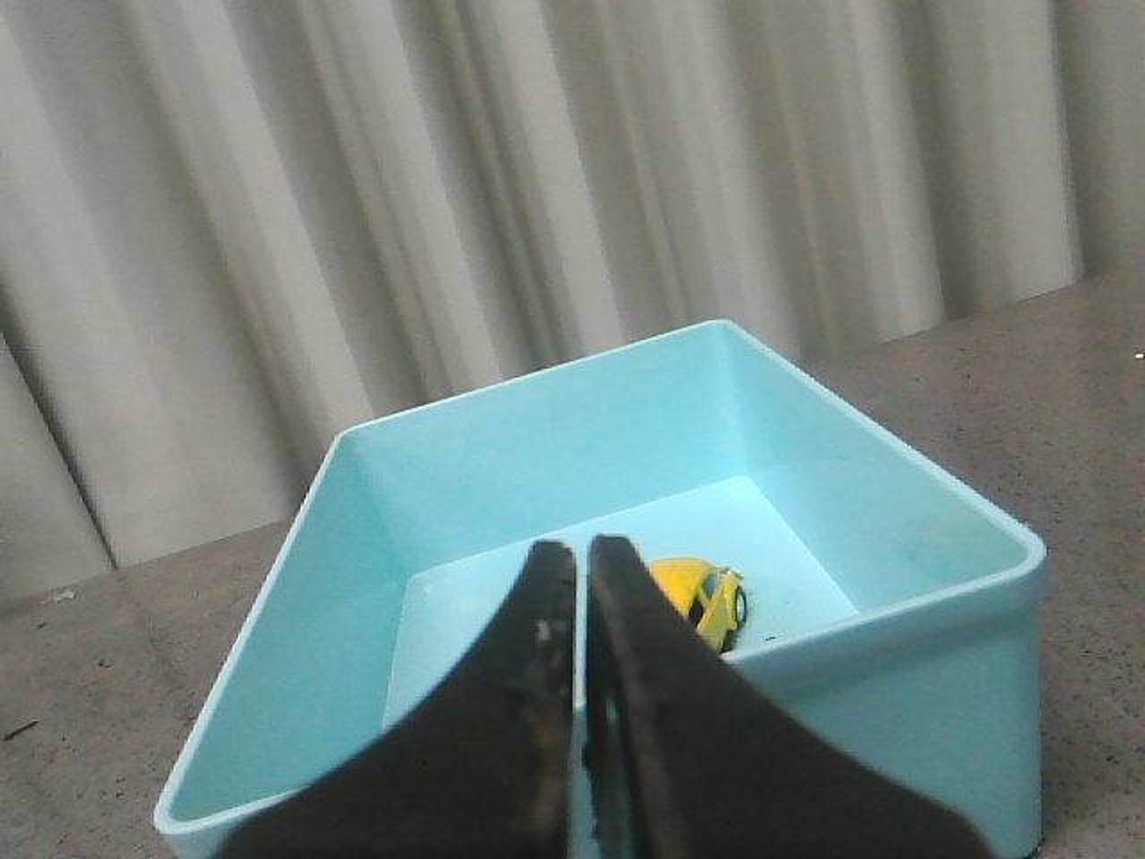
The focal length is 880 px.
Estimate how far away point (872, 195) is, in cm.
69.7
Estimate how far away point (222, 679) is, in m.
0.28
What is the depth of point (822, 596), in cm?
40.7
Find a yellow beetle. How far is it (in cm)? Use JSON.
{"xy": [705, 591], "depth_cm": 38.5}
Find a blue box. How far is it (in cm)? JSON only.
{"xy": [891, 586], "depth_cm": 33.9}
